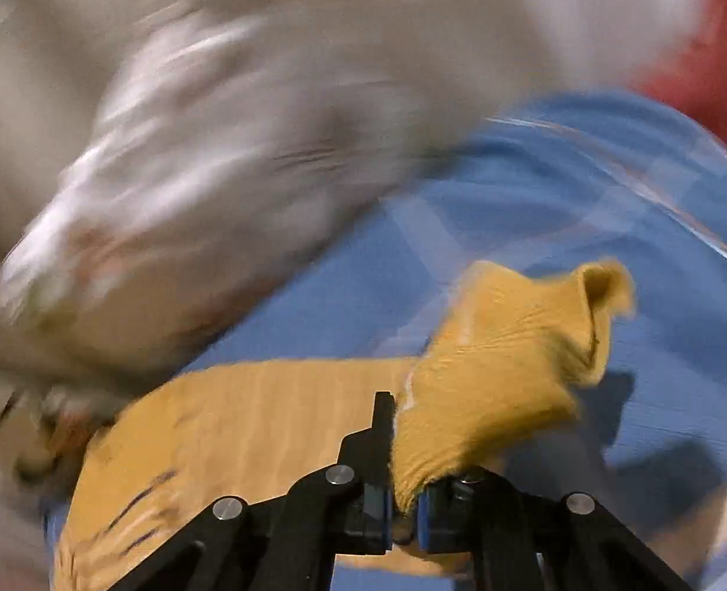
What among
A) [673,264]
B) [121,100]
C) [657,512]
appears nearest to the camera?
[657,512]

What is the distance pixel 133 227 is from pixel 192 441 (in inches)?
8.02

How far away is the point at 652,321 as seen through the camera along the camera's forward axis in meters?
0.160

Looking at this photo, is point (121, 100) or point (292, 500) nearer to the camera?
point (292, 500)

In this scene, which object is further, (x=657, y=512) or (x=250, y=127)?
(x=250, y=127)

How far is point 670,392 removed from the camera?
13.5 centimetres

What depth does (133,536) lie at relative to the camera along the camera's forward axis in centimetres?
27.3

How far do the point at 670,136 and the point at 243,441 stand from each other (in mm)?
467

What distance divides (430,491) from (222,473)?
25.3cm

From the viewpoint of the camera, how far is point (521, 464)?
160 mm

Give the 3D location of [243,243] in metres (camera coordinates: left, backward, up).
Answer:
(0.119, -0.339, 0.051)

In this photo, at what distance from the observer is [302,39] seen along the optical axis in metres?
0.243

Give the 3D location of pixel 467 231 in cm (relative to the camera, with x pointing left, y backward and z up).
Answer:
(-8.3, -28.1, 5.2)

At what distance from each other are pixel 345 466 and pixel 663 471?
0.161 m

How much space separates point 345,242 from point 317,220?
0.037 m

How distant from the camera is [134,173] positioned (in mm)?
252

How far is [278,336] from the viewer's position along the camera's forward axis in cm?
33.0

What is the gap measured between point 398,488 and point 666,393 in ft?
0.534

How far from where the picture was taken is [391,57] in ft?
0.927

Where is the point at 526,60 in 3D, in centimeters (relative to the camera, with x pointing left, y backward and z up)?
(-18.1, -32.2, 27.4)

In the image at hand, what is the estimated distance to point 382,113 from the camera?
316 millimetres

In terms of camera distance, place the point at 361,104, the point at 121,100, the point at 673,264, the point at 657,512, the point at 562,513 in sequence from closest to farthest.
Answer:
the point at 562,513 → the point at 657,512 → the point at 673,264 → the point at 121,100 → the point at 361,104

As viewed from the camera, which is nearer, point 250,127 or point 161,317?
point 250,127
